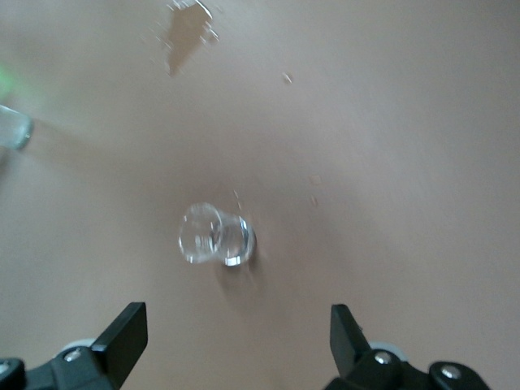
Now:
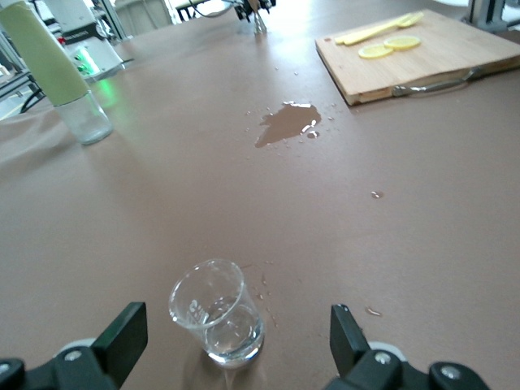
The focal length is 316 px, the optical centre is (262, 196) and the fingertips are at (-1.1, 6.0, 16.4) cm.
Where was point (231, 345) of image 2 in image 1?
[236, 249]
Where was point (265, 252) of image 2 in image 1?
[226, 172]
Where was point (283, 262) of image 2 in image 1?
[242, 173]
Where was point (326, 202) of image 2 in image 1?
[252, 105]
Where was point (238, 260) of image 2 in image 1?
[210, 189]
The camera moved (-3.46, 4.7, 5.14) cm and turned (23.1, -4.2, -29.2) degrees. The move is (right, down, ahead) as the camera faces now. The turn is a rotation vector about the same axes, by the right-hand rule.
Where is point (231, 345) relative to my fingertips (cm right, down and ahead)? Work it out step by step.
Match in image 1: (236, 249)
Lens distortion: small
Corrected for the turn = (236, 249) rotated by (-23.1, 4.2, 29.2) degrees = (195, 373)
Disparity in x = 195 - 231 = -36 px
Pixels from centre = 195 - 262 = -67 px
Depth = (focal length · move right - pixels from centre · move ahead) / disparity = (316 · (-3.46) - (-67) · 5.14) / (-36) = (-1093.36 - (-344.38)) / (-36) = -748.98 / (-36) = 20.8 cm
Right of the camera = (x - centre x) · depth / focal length = (231 - 262) · 20.8 / 316 = -2.0 cm
Down from the camera = (y - centre y) · depth / focal length = (345 - 196) · 20.8 / 316 = 9.8 cm
From the fingertips = (right, down, depth) - fingertips = (-2.0, 9.8, 20.8) - (-1.1, 6.0, 16.4) = (-0.9, 3.8, 4.4) cm
Is that point where the fingertips would close? no
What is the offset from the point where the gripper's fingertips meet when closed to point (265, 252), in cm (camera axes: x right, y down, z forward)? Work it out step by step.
Match in image 1: (226, 172)
Lens distortion: small
Corrected for the turn = (226, 172) rotated by (-23.1, 4.2, 29.2) degrees = (231, 288)
Disparity in y = 288 - 252 = 36 px
Pixels from centre = 288 - 196 = 92 px
Depth = (focal length · move down - pixels from centre · move ahead) / disparity = (316 · 4.7 - 92 · 5.14) / 36 = (1485.2 - 472.88) / 36 = 1012.32 / 36 = 28.1 cm
Right of the camera = (x - centre x) · depth / focal length = (265 - 262) · 28.1 / 316 = 0.3 cm
Down from the camera = (y - centre y) · depth / focal length = (252 - 196) · 28.1 / 316 = 5.0 cm
From the fingertips = (right, down, depth) - fingertips = (0.3, 5.0, 28.1) - (-1.1, 6.0, 16.4) = (1.4, -1.0, 11.7) cm
Is that point where the fingertips would close? no
